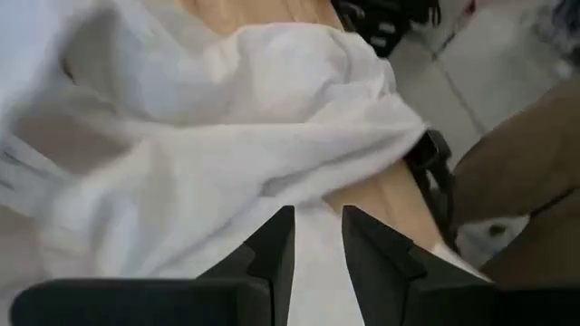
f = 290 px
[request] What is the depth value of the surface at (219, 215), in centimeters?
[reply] Looks like 26.7 centimeters.
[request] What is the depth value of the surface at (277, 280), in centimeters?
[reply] Looks like 6.4 centimeters.
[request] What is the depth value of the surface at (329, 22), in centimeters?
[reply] Looks like 56.7 centimeters.
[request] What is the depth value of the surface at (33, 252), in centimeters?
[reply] Looks like 21.2 centimeters.
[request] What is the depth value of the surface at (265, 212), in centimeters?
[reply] Looks like 29.4 centimeters.
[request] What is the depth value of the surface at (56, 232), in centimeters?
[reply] Looks like 21.9 centimeters.
